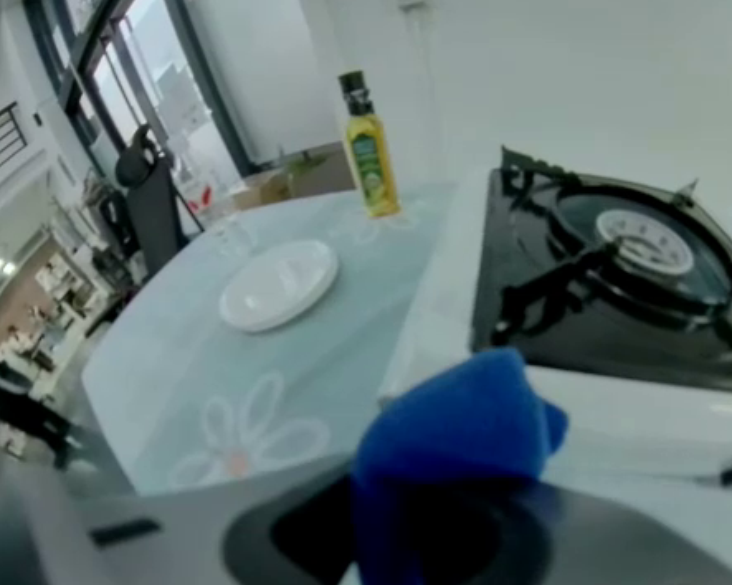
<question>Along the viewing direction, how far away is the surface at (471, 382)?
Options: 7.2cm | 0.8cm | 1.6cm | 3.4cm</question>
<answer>7.2cm</answer>
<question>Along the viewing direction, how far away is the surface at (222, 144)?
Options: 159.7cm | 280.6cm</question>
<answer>159.7cm</answer>
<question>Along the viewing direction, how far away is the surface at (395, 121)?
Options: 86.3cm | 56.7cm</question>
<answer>86.3cm</answer>
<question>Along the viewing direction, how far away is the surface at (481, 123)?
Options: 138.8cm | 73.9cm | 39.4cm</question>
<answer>73.9cm</answer>
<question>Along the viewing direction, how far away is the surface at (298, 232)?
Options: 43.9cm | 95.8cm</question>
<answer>43.9cm</answer>
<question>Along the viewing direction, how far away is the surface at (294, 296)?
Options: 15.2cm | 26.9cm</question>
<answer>26.9cm</answer>
